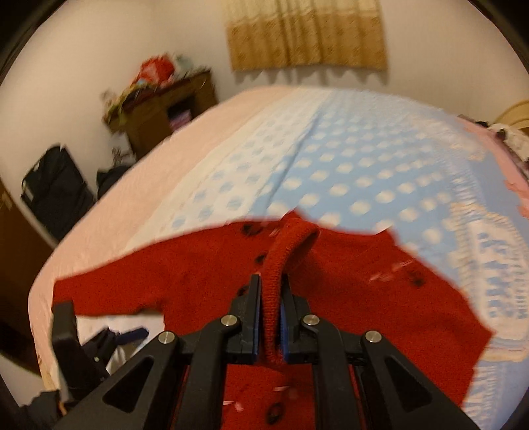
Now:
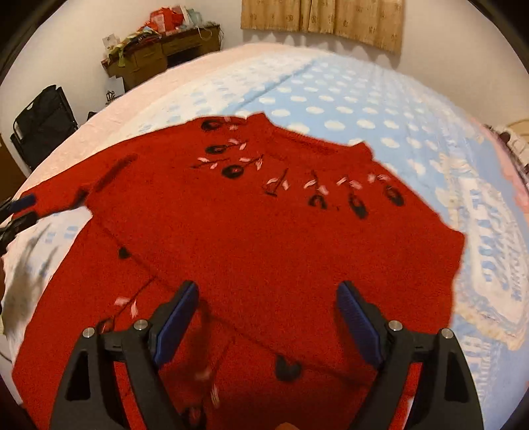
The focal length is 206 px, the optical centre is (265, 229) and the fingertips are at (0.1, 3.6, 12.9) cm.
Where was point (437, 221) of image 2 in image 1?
[449, 291]
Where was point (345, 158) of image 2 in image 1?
[374, 251]
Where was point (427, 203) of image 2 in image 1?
[441, 274]
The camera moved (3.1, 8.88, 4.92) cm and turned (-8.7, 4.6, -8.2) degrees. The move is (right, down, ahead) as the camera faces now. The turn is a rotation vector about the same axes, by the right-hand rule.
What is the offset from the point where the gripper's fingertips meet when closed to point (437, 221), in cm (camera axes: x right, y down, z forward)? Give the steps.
Match in image 1: (449, 291)
Lens distortion: too large to triangulate
Depth: about 16.1 cm
Right of the camera: about 18.1 cm
Down from the camera: about -0.9 cm
From the fingertips = (right, down, depth) - fingertips = (18.1, -0.9, 16.1) - (0.1, 3.6, 12.9) = (18.0, -4.5, 3.2) cm
Between the fingers? no
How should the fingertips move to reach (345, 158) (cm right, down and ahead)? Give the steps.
Match in image 1: (374, 251)
Lens distortion: too large to triangulate
Depth: about 20.8 cm
Right of the camera: about 8.9 cm
Down from the camera: about -7.9 cm
From the fingertips = (right, down, depth) - fingertips = (8.9, -7.9, 20.8) - (0.1, 3.6, 12.9) = (8.8, -11.5, 7.9) cm
Between the fingers? no
